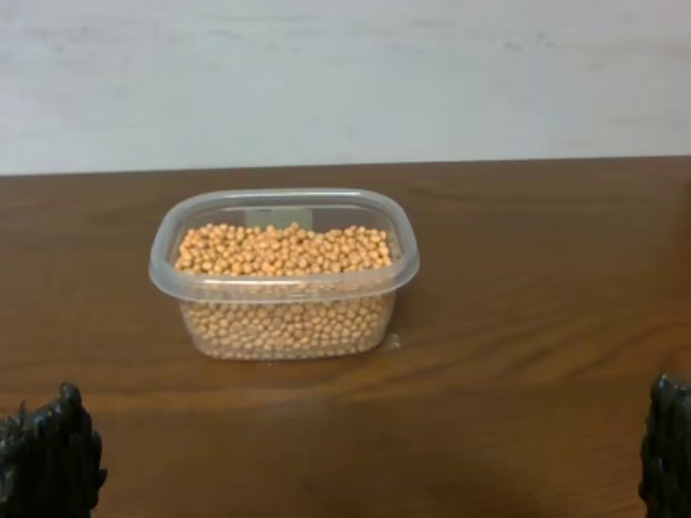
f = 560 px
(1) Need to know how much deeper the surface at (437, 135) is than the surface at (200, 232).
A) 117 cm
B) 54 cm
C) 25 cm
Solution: C
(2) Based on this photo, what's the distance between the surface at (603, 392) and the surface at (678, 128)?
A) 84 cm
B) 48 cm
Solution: B
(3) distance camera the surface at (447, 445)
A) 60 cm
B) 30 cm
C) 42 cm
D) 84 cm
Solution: B
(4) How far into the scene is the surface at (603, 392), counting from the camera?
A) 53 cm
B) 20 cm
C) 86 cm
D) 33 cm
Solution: D
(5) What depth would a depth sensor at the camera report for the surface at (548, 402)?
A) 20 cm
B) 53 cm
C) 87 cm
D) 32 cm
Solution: D
